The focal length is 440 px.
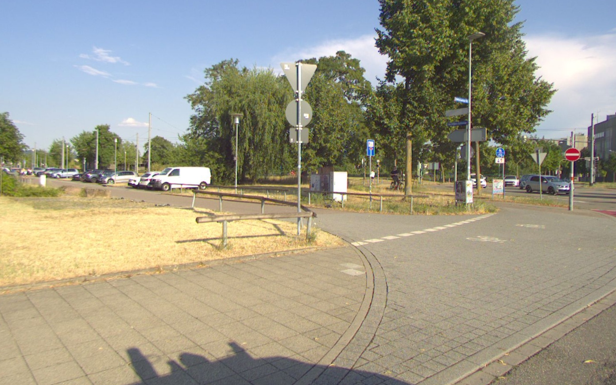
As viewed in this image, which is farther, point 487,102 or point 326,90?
point 326,90

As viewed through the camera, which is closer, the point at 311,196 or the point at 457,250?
the point at 457,250

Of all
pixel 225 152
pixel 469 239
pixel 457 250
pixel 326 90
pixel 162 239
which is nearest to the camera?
pixel 162 239

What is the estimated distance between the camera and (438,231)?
11110mm

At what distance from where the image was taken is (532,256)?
8176mm

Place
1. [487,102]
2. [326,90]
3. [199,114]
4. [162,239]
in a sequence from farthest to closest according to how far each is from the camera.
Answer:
[199,114], [326,90], [487,102], [162,239]

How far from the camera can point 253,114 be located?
37936mm

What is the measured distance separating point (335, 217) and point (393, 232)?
3.78 metres

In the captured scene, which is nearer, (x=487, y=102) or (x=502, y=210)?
(x=502, y=210)

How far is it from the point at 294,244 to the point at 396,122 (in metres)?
12.9

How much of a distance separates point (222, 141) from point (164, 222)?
32.3 metres

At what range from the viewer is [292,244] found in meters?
8.14

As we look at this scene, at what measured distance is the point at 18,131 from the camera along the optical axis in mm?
34700

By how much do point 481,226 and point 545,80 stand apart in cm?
2096

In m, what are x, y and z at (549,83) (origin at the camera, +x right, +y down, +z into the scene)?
(15.42, -6.73, 28.63)

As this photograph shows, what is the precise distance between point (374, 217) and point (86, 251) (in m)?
9.76

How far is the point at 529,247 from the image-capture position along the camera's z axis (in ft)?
30.0

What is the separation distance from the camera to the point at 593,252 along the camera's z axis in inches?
348

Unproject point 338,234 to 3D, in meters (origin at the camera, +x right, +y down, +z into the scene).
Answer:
(0.68, 0.92, 10.17)

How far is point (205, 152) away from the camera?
4530cm

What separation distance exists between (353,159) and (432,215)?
58035mm

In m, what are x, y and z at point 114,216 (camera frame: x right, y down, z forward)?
(-5.57, 0.65, 12.41)

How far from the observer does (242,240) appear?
8.28m
